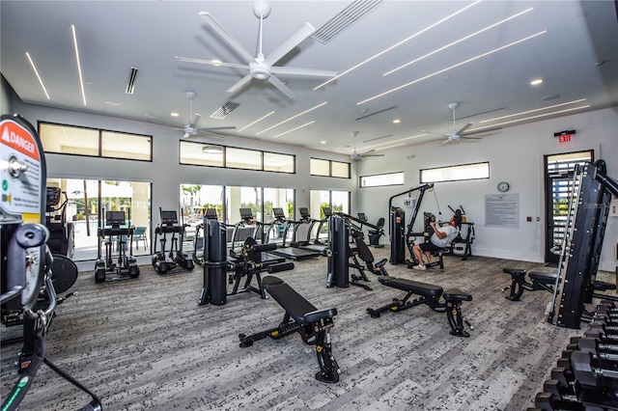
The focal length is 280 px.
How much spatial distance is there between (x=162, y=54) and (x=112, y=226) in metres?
4.02

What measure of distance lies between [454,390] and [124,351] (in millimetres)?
3117

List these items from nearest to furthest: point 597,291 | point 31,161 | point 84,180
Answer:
1. point 31,161
2. point 597,291
3. point 84,180

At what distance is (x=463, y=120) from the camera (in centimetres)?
712

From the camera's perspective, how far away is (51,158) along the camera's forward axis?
20.4ft

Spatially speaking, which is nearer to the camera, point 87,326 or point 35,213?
point 35,213

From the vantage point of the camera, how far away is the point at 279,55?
10.0 ft

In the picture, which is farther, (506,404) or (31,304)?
(506,404)

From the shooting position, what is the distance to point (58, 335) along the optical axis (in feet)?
10.5

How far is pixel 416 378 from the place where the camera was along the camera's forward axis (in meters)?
2.42

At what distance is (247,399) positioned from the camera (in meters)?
2.15

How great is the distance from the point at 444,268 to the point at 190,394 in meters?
6.08

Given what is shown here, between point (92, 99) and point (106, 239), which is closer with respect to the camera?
point (92, 99)

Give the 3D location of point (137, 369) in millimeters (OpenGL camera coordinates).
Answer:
(-1556, -1494, -2555)

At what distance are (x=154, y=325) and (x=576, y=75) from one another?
24.5 feet

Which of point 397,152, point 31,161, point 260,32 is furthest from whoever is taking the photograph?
point 397,152

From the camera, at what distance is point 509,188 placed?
25.2ft

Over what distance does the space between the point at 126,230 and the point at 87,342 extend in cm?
362

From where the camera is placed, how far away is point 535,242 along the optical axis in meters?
7.26

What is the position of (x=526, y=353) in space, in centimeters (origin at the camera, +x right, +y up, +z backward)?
(217, -147, -280)

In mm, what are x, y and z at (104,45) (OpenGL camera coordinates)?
(-2763, 2162, -3809)

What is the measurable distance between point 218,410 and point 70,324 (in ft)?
8.99

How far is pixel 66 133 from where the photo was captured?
21.3 feet
